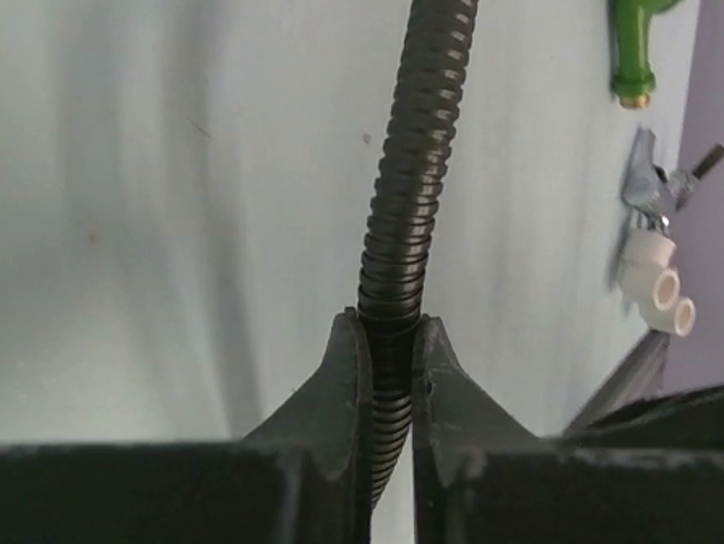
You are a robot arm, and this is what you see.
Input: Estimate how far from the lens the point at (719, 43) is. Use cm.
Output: The point at (719, 43) sits 64.4 centimeters from the camera.
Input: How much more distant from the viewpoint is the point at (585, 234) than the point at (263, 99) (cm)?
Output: Compared with the point at (263, 99), the point at (585, 234) is farther from the lens by 26.3 centimeters.
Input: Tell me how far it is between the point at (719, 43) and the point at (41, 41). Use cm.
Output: The actual distance between the point at (719, 43) and the point at (41, 41) is close to 70.8 centimeters.
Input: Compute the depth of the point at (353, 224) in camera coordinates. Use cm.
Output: The range from the camera to the point at (353, 224) is 23.0 centimeters.
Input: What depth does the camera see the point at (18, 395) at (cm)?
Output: Looking through the camera, the point at (18, 395) is about 14.6 centimeters away.
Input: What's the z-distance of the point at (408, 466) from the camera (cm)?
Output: The depth of the point at (408, 466) is 30.2 centimeters.
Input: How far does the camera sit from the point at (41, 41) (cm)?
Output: The estimated depth of the point at (41, 41) from the camera is 13.4 centimeters.
